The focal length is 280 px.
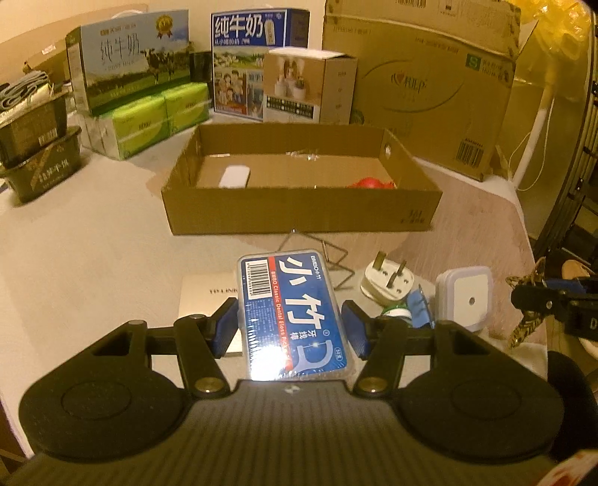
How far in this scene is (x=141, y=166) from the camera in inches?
17.57

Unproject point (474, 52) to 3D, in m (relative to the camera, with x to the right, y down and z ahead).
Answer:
(0.334, -0.338, 0.343)

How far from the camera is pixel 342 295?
271 mm

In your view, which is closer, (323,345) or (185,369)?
(185,369)

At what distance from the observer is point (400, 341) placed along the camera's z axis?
8.1 centimetres

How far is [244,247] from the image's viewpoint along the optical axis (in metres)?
0.313

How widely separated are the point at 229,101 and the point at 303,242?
0.497 m

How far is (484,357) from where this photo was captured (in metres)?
0.060

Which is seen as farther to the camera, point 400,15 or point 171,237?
point 400,15

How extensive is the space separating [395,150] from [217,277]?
0.349m

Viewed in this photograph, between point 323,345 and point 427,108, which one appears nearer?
point 323,345

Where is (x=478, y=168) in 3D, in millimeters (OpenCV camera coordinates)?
(389, -142, 473)

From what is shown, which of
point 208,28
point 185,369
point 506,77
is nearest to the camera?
point 185,369

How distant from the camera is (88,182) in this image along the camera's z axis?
1.336ft

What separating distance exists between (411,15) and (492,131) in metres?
0.272

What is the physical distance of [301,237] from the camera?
32.9cm

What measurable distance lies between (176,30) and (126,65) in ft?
0.493

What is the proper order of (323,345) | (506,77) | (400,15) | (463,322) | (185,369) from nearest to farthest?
(185,369) < (323,345) < (463,322) < (506,77) < (400,15)

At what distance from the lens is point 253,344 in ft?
0.409

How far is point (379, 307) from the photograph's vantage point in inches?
10.32

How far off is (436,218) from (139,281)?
40.4 centimetres

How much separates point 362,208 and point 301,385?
0.275m

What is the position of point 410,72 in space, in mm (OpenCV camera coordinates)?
(230, -318, 435)
